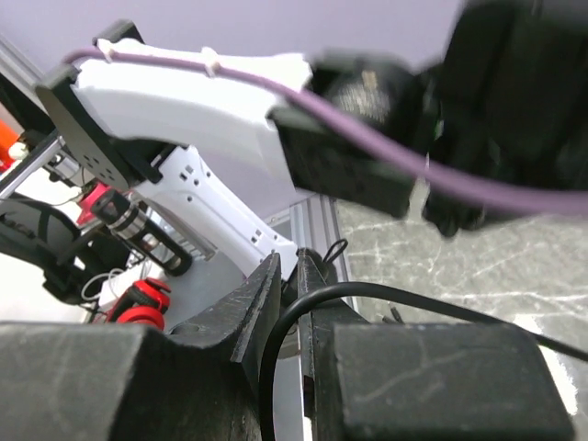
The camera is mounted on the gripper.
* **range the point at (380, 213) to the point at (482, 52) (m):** 0.095
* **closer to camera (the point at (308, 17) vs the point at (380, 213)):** point at (380, 213)
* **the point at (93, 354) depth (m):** 0.033
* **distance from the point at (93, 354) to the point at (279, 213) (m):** 0.758
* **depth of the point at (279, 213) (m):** 0.790
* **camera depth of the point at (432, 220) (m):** 0.204
